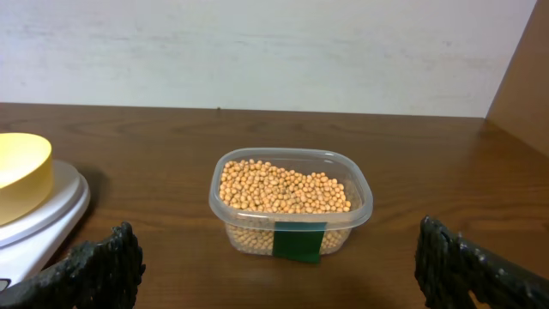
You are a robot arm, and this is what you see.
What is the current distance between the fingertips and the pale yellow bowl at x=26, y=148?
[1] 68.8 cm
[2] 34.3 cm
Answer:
[2] 34.3 cm
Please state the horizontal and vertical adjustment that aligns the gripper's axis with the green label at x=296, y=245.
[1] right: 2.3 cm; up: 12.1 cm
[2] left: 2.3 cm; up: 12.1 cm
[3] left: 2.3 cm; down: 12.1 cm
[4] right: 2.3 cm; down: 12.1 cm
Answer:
[4] right: 2.3 cm; down: 12.1 cm
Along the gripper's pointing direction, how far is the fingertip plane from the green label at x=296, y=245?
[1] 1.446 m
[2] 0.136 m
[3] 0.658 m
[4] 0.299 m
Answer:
[2] 0.136 m
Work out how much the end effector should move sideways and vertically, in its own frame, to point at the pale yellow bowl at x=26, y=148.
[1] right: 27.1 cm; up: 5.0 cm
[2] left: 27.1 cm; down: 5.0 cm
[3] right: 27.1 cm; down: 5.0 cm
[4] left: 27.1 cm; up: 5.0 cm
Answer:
[2] left: 27.1 cm; down: 5.0 cm
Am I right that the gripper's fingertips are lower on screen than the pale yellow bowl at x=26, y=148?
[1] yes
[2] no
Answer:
[1] yes
